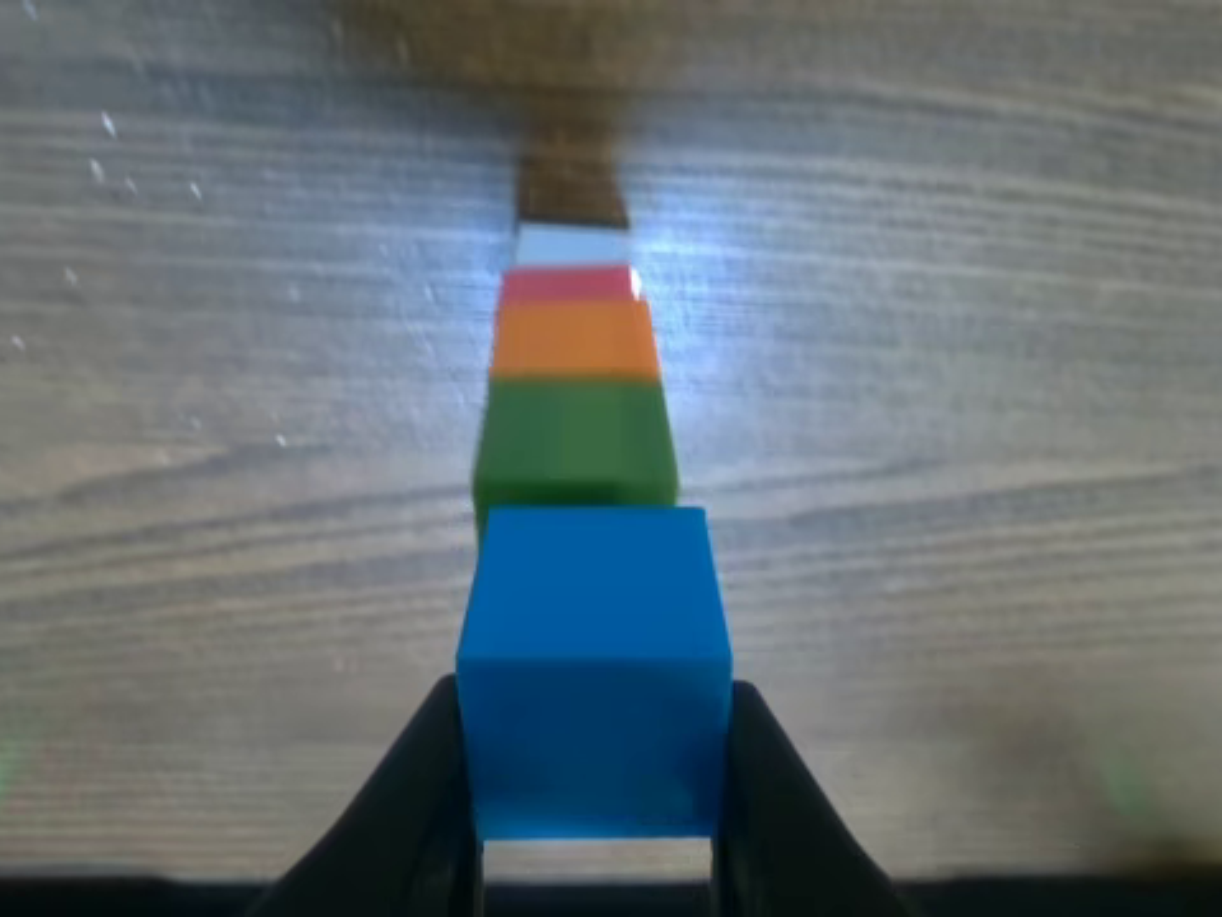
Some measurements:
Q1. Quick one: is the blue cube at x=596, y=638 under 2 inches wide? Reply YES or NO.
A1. YES

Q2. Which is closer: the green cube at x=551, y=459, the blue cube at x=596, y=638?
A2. the blue cube

